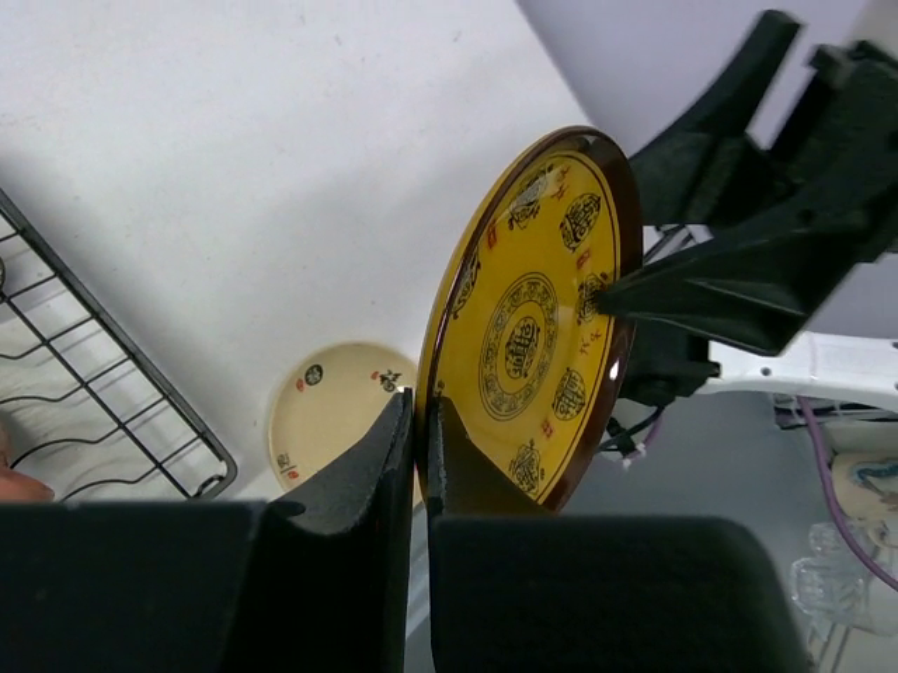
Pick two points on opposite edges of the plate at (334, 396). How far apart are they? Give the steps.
Actual span: about 13.2 cm
Edge pixels: (272, 464), (380, 347)
Span in the image = sqrt((380 - 272)^2 + (464 - 347)^2) = 159 px
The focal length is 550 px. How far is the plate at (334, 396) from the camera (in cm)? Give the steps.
Depth = focal length * actual span / span in the image = 550 * 13.2 / 159 = 45.7 cm
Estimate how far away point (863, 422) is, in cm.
73.0
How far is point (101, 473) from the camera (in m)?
0.369
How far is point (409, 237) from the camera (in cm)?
52.9
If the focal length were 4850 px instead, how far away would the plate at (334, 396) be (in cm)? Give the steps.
Depth = focal length * actual span / span in the image = 4850 * 13.2 / 159 = 402.6 cm
